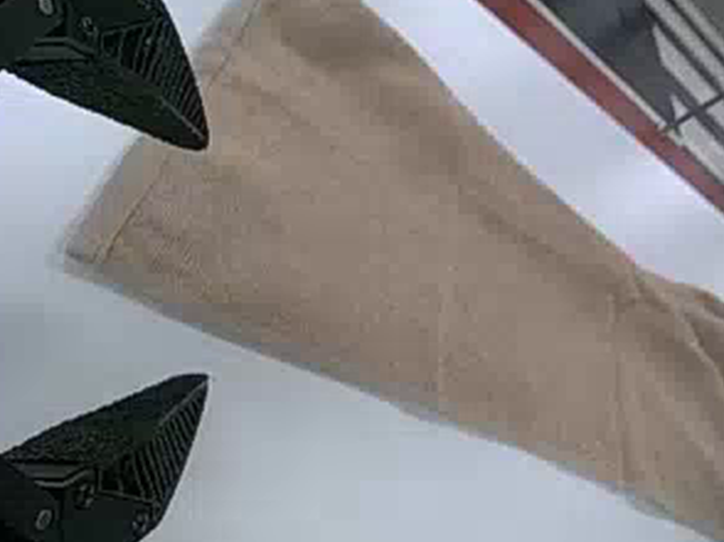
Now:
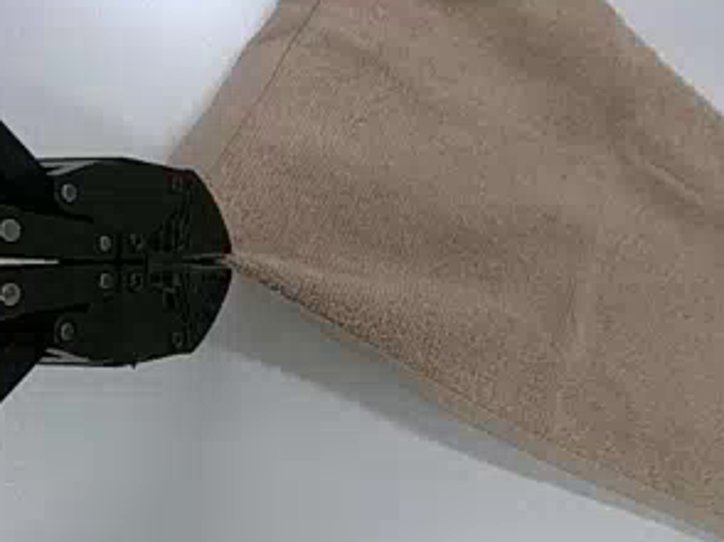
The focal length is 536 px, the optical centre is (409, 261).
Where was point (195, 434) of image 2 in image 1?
[138, 357]
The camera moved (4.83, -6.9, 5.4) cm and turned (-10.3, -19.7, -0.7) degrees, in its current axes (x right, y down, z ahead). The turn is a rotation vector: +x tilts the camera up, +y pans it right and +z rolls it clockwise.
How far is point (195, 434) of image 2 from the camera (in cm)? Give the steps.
Same point in image 1: (138, 357)
Lens distortion: small
Without the rotation = (138, 357) rotated by (10.3, 19.7, 0.7) degrees = (344, 252)
Disparity in y = 252 - 434 = -182 px
Pixels from centre = 252 - 261 = -9 px
Depth = (focal length · move down - pixels from centre · move ahead) / disparity = (536 · (-6.9) - (-9) · 5.4) / (-182) = (-3698.4 - (-48.6)) / (-182) = -3649.8 / (-182) = 20.1 cm
